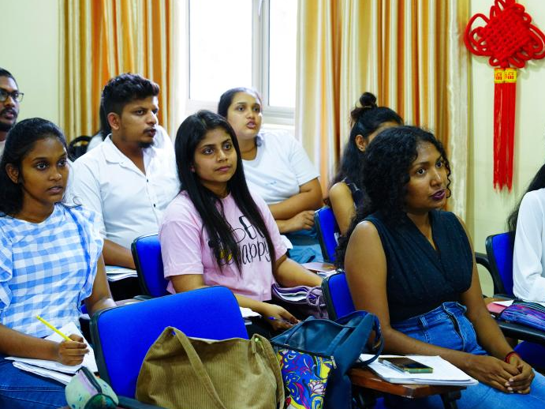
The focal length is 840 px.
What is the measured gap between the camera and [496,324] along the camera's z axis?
2.52 m

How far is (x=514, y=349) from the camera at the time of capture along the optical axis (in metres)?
2.90

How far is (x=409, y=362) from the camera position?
6.97 feet

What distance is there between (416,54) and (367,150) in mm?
1385

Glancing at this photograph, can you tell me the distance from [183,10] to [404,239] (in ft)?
9.60

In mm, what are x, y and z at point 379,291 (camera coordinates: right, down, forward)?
(295, 240, 2316)

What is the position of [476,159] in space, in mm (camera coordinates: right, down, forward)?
(905, -201, 3708)

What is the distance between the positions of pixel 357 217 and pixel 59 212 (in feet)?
2.92

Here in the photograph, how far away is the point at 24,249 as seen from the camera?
7.89 feet

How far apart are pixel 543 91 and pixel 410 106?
59 cm

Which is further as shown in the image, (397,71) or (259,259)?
(397,71)

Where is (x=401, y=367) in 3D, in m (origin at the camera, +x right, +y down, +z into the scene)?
(0.32, 0.40, 2.08)

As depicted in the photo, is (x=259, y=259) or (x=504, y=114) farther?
(x=504, y=114)

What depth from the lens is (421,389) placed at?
1962 mm

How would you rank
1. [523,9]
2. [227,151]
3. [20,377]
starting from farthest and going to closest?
[523,9]
[227,151]
[20,377]

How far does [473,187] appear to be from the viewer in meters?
3.73

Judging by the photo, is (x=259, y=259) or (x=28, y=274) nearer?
(x=28, y=274)

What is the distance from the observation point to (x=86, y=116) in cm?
502

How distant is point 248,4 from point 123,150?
5.54ft

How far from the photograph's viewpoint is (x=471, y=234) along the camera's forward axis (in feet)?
12.3

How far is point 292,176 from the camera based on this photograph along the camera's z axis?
4.00 meters

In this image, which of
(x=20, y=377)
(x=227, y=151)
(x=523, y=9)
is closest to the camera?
(x=20, y=377)

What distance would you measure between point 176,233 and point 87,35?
2590mm
